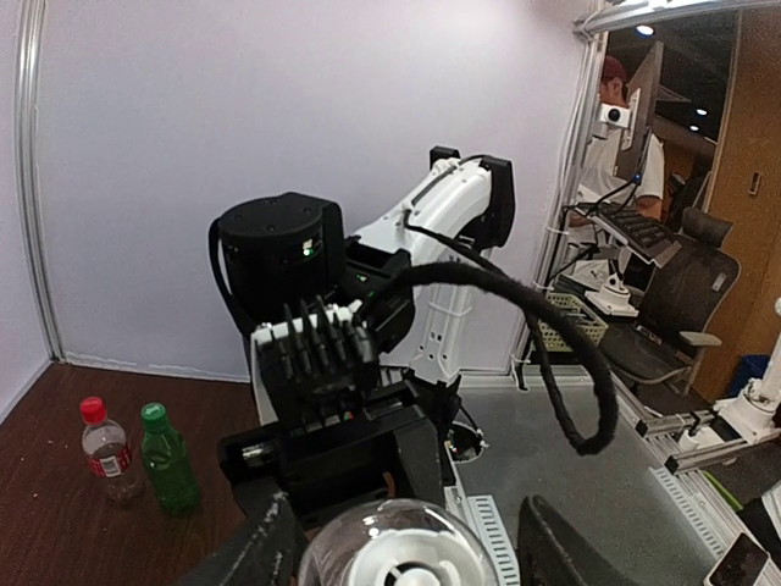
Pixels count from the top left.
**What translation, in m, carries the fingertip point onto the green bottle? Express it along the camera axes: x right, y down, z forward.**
(-0.273, 0.132, 0.307)

